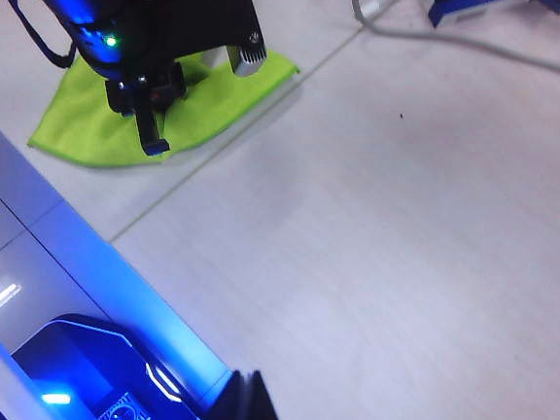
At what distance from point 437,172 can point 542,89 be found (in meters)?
0.161

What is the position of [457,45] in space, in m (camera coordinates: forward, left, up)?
(0.478, -0.193, 0.179)

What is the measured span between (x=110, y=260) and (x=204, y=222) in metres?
0.839

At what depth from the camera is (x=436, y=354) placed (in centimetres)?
37.9

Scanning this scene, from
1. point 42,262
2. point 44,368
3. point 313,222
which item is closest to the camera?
point 313,222

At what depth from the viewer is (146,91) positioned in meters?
0.316

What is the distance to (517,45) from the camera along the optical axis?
48.4 cm

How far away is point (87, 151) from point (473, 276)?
1.208 feet

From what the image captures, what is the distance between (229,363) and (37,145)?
259 millimetres

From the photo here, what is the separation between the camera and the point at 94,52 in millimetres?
285

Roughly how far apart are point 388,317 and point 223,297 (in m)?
0.144

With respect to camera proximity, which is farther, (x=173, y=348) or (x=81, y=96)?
(x=173, y=348)

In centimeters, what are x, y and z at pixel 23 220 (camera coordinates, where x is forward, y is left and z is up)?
(115.8, 66.1, -2.6)

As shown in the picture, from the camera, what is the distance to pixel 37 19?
0.448 m

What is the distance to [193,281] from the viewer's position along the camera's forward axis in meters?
0.382

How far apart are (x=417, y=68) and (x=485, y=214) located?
0.168 metres

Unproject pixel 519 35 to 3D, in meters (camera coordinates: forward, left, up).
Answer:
(0.489, -0.267, 0.194)

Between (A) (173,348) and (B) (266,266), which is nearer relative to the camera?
(B) (266,266)

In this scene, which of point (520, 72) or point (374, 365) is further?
point (520, 72)

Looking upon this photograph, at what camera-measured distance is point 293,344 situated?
37.2 cm

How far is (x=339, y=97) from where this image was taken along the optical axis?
0.448 m

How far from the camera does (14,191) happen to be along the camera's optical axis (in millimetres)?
1181

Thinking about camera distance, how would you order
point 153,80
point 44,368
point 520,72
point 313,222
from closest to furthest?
point 153,80, point 313,222, point 520,72, point 44,368
